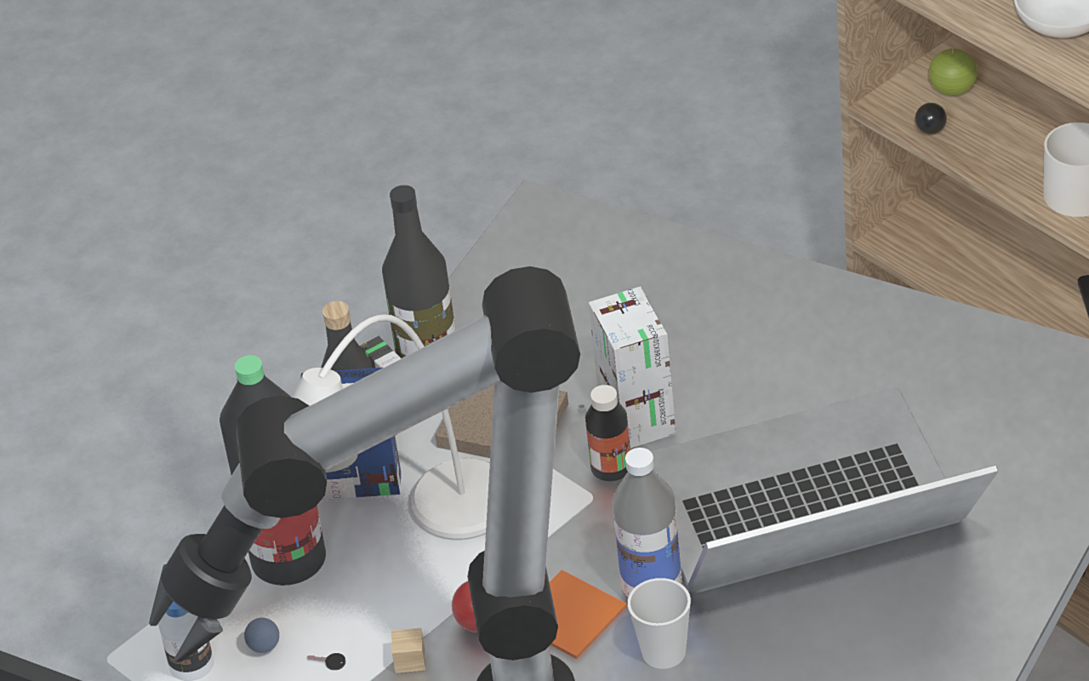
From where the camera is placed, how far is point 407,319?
3.97m

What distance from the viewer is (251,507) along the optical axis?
3.41 metres

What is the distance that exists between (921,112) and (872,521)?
0.92 meters

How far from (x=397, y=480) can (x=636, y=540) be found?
36.1 centimetres

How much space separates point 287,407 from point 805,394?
0.82m

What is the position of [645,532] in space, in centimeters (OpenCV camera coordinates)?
(11.1, 21.0, 369.3)

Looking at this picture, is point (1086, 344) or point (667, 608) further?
point (1086, 344)

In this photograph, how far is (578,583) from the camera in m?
3.82

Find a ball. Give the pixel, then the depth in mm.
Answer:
[261,635], 3763 mm

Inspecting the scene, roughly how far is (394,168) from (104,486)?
82.8 centimetres

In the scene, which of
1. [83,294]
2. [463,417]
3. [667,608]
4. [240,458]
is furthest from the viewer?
[83,294]

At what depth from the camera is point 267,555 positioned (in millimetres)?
3830

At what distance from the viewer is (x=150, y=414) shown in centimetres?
531.2

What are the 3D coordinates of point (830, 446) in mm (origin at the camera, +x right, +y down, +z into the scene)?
(334, 124, 3930)

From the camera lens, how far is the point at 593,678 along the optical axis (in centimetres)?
372.2

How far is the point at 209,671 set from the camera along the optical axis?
377.7 cm

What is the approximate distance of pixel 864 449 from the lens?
12.865ft

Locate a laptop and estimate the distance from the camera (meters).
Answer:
(806, 483), 3.890 meters

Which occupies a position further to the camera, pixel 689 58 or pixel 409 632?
pixel 689 58
